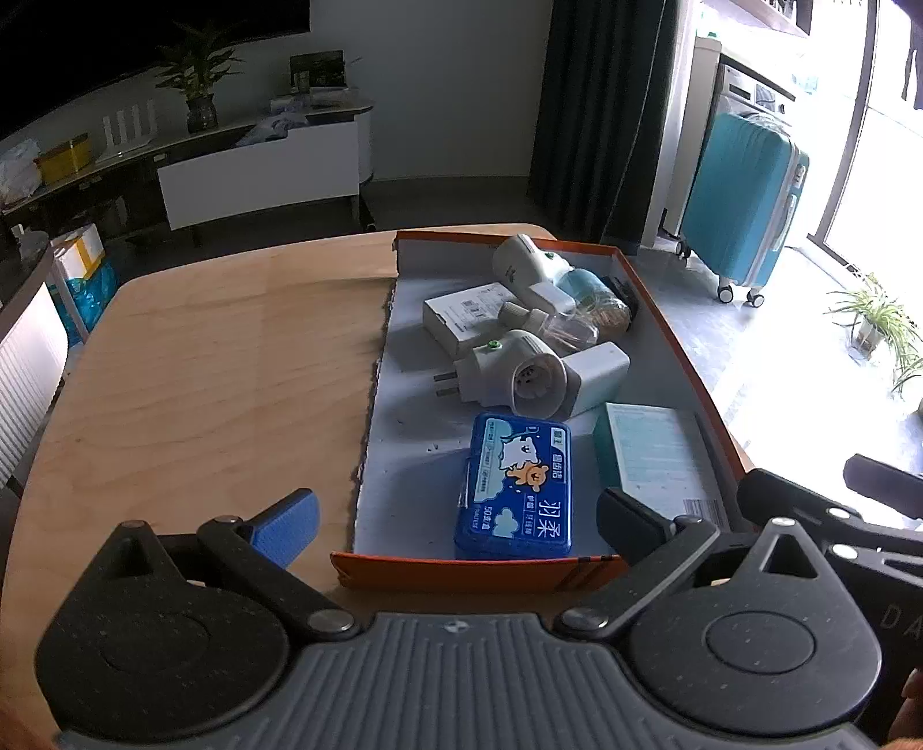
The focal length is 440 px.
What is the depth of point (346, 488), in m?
0.244
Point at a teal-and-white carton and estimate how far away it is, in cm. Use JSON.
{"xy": [658, 455], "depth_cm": 23.3}
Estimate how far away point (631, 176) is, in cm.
109.6
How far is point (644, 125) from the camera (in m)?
0.981
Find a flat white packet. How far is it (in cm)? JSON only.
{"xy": [461, 318], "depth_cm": 32.4}
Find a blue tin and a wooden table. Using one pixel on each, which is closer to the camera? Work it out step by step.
Blue tin: pixel (513, 491), depth ≈ 21.3 cm
Wooden table: pixel (202, 375), depth ≈ 30.2 cm
Compare the depths: 21.3 < 30.2
Closer: blue tin
